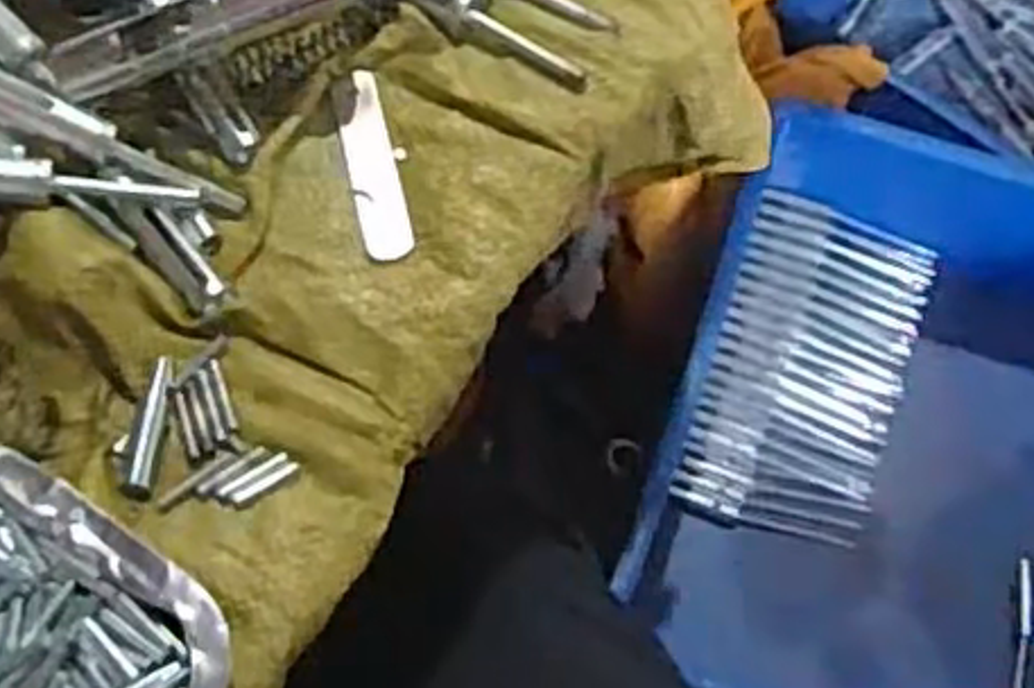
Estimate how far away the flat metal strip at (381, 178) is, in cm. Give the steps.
Edges: (355, 70), (394, 263)
Real span ≈ 7.8 cm
Apparent span = √((394 − 355)² + (263 − 70)²) = 197 px
Focal length ≈ 1330 px
Distance from the camera = focal length × real span ÷ apparent span = 1330 × 7.8 ÷ 197 = 52.7 cm
